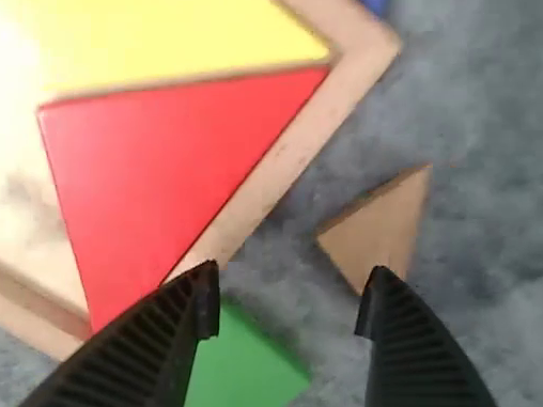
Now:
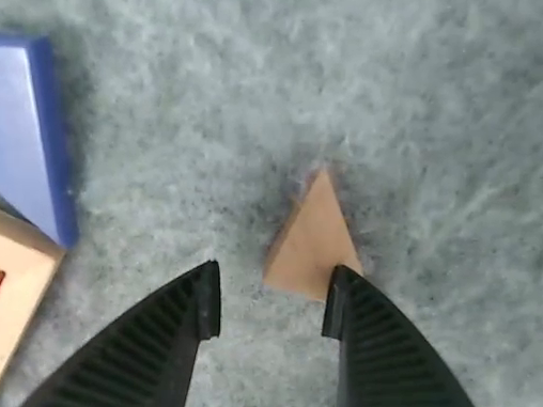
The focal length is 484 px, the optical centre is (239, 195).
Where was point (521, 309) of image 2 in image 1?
out of view
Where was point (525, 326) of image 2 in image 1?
out of view
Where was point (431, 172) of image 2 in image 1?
out of view
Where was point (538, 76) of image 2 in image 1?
out of view
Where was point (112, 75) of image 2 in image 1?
out of view
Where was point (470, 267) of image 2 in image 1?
out of view
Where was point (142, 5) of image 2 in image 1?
out of view
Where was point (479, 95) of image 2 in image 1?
out of view
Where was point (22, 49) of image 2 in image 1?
out of view
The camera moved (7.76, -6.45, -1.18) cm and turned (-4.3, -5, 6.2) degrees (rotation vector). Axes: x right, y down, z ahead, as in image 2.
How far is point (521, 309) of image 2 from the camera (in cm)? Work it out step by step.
Match in image 1: out of view, so can't triangulate
Depth ≈ 12.9 cm
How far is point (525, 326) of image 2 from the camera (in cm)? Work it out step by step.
Match in image 1: out of view, so can't triangulate
Depth ≈ 13.1 cm
